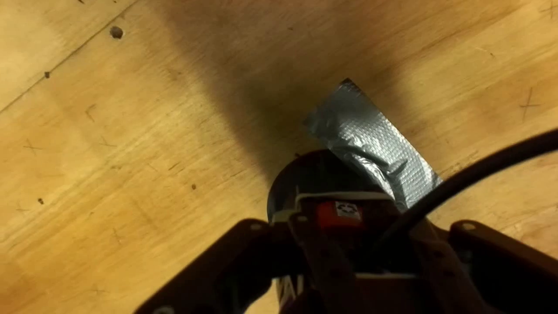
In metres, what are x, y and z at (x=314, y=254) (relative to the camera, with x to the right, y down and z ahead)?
(0.010, 0.029, 0.097)

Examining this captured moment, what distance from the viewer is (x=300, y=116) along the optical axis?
0.827ft

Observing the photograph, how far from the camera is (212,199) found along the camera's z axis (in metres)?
0.28

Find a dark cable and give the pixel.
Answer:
(492, 162)

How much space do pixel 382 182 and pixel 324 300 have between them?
0.20m

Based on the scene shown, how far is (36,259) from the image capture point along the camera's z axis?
308 millimetres

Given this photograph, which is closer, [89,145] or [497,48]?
[497,48]

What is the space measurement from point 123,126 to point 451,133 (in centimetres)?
26.3

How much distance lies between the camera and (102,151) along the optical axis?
27.2 centimetres

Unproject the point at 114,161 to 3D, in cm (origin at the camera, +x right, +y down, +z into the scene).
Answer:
(-14.2, 0.2, 27.4)

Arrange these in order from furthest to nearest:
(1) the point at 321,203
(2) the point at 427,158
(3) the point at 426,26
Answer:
(2) the point at 427,158 > (3) the point at 426,26 > (1) the point at 321,203

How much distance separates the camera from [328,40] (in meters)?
0.23

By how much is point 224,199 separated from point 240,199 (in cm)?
1.4

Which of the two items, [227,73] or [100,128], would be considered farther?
[100,128]

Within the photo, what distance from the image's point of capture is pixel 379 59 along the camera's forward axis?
0.24m

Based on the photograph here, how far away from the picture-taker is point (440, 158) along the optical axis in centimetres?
25.4

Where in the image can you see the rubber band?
(344, 195)

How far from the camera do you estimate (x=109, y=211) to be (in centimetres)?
28.8

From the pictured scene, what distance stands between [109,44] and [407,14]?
0.22m
